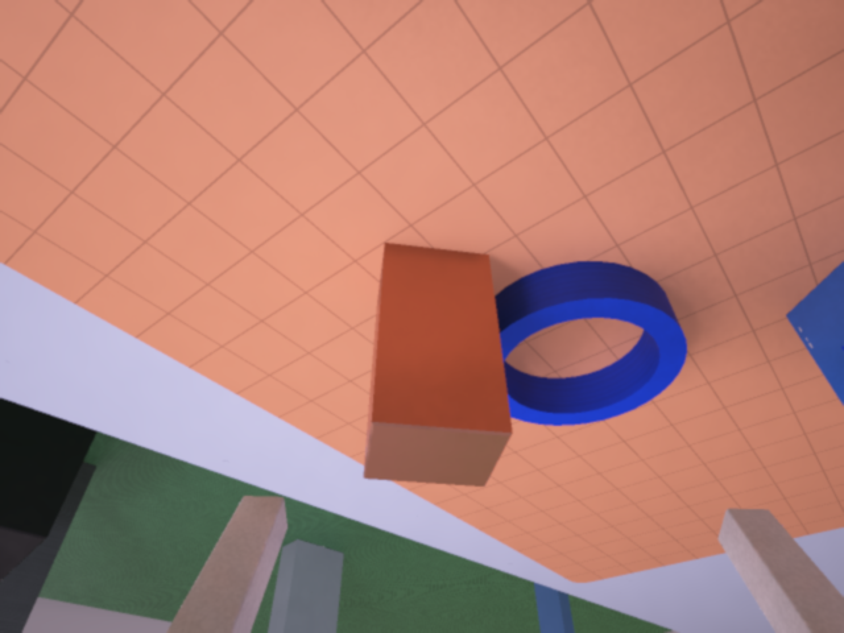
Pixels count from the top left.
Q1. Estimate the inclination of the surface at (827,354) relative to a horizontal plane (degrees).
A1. 90°.

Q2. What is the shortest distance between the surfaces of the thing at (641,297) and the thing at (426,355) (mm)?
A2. 5 millimetres.

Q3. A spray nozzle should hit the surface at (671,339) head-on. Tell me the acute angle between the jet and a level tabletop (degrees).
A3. 90°.

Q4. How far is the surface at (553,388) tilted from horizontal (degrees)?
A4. 90°.

